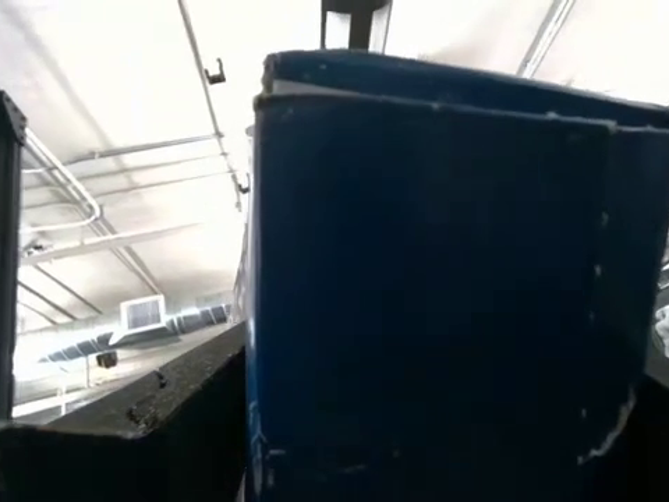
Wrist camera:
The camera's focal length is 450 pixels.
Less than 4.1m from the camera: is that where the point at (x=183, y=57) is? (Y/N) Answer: Y
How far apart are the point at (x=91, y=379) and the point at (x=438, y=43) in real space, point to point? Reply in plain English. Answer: In the real scene, the point at (x=91, y=379) and the point at (x=438, y=43) are separated by 4.05m, point to point.
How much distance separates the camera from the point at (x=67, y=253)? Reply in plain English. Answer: Seen from the camera, the point at (x=67, y=253) lies at a depth of 3.27m.
